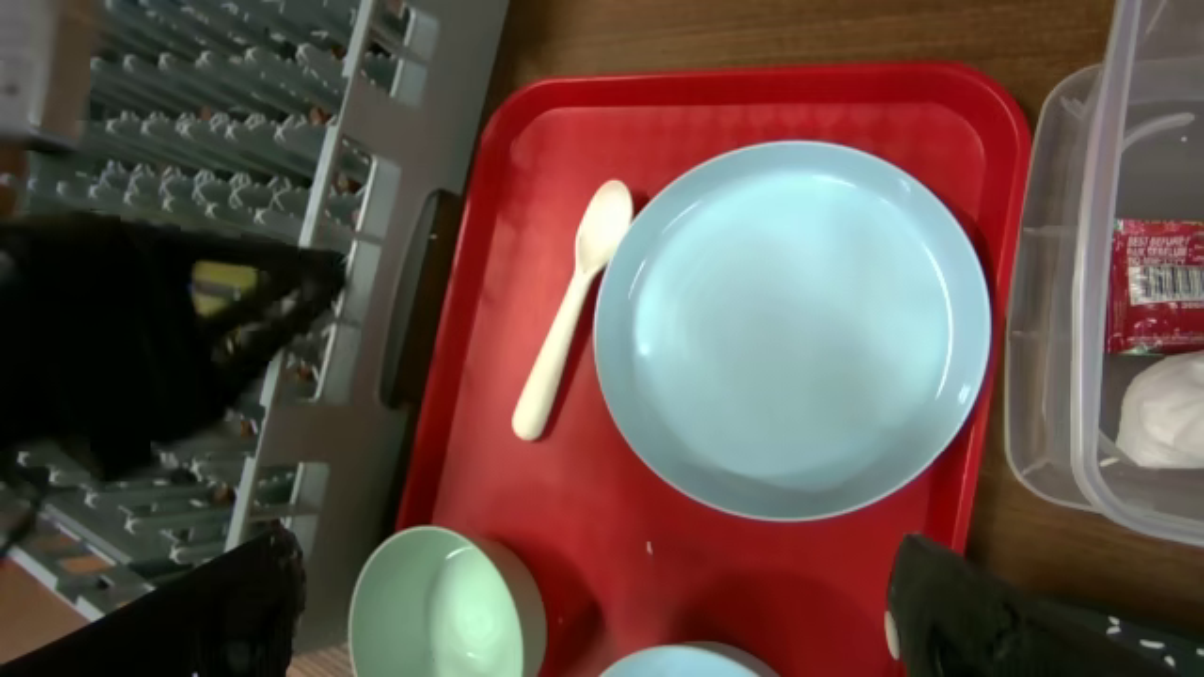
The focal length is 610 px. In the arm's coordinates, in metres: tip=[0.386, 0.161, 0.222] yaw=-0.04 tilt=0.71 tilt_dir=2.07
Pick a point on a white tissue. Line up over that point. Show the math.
White tissue: pixel (1159, 440)
Going straight down, the gripper lands at: (784, 479)
Error right in the picture ≈ 0.134 m
Error up in the picture ≈ 0.019 m
Picture right, in the arm's axes = (cos(yaw), sin(yaw)) = (cos(-0.04), sin(-0.04)) = (0.999, -0.040)
Picture up, in the arm's axes = (-sin(yaw), cos(yaw)) = (0.040, 0.999)
Move = error right × picture right + error up × picture up = 0.134 × (0.999, -0.040) + 0.019 × (0.040, 0.999) = (0.135, 0.014) m
Target = tip + move = (0.386, 0.161) + (0.135, 0.014) = (0.521, 0.175) m
Length of the move = √(0.135² + 0.014²) = 0.136 m
Lined up to begin with (within 0.02 m)? 0.136 ≥ 0.02, so no
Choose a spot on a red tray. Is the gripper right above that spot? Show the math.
Red tray: pixel (659, 570)
Going straight down, the gripper lands at: (784, 479)
Error right in the picture ≈ -0.067 m
Error up in the picture ≈ -0.050 m
Picture right, in the arm's axes = (cos(yaw), sin(yaw)) = (cos(-0.04), sin(-0.04)) = (0.999, -0.040)
Picture up, in the arm's axes = (-sin(yaw), cos(yaw)) = (0.040, 0.999)
Move = error right × picture right + error up × picture up = -0.067 × (0.999, -0.040) + (-0.050) × (0.040, 0.999) = (-0.069, -0.047) m
Target = tip + move = (0.386, 0.161) + (-0.069, -0.047) = (0.317, 0.114) m
Length of the move = √((-0.069)² + (-0.047)²) = 0.083 m
Lined up (within 0.02 m)? 0.083 ≥ 0.02, so no
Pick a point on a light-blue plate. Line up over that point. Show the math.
Light-blue plate: pixel (792, 322)
Going straight down, the gripper lands at: (784, 479)
Error right in the picture ≈ 0.007 m
Error up in the picture ≈ 0.077 m
Picture right, in the arm's axes = (cos(yaw), sin(yaw)) = (cos(-0.04), sin(-0.04)) = (0.999, -0.040)
Picture up, in the arm's axes = (-sin(yaw), cos(yaw)) = (0.040, 0.999)
Move = error right × picture right + error up × picture up = 0.007 × (0.999, -0.040) + 0.077 × (0.040, 0.999) = (0.010, 0.077) m
Target = tip + move = (0.386, 0.161) + (0.010, 0.077) = (0.396, 0.238) m
Length of the move = √(0.010² + 0.077²) = 0.078 m
Lined up to begin with (within 0.02 m)? 0.078 ≥ 0.02, so no
